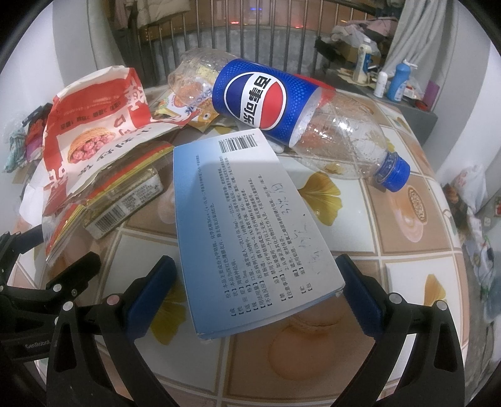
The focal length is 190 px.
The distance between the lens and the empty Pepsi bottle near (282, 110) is 13.2 centimeters.
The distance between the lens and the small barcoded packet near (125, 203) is 12.9 centimeters.
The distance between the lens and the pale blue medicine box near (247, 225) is 9.8 centimeters.
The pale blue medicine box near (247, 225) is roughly 7.1 centimeters across.
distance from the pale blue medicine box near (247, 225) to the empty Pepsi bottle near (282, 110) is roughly 9.3 centimeters
